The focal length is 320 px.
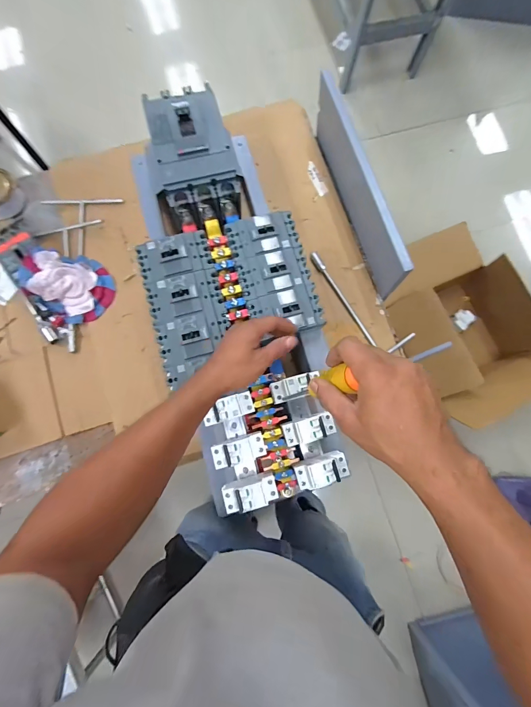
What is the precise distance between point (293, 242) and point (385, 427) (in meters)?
0.42

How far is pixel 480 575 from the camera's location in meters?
0.23

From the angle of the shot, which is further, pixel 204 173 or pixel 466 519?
pixel 204 173

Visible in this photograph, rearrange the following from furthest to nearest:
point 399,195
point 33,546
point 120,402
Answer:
point 399,195 → point 120,402 → point 33,546

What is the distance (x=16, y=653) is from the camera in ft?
0.69

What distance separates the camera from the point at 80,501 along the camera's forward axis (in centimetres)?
30.5

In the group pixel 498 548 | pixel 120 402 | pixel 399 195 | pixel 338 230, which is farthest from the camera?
pixel 399 195

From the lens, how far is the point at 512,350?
130.4 cm

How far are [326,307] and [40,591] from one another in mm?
644

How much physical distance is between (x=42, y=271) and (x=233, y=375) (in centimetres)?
51.3

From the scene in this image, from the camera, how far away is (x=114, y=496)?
32.4cm

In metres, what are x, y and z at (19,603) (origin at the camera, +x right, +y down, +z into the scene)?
(-0.176, 0.179, 0.232)

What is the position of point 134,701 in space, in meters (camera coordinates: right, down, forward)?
(-0.085, 0.227, 0.211)

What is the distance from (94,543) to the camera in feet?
1.01

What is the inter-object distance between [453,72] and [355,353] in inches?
106.68

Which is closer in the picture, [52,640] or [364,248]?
[52,640]

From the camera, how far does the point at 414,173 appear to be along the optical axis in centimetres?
170.3

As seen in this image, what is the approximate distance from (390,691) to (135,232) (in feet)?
2.77

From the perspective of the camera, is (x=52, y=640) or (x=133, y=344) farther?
(x=133, y=344)

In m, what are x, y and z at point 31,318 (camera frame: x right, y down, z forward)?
(-0.494, -0.074, 0.686)

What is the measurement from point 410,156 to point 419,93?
0.83m

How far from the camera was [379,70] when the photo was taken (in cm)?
176.9

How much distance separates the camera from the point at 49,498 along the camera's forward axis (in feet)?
1.01
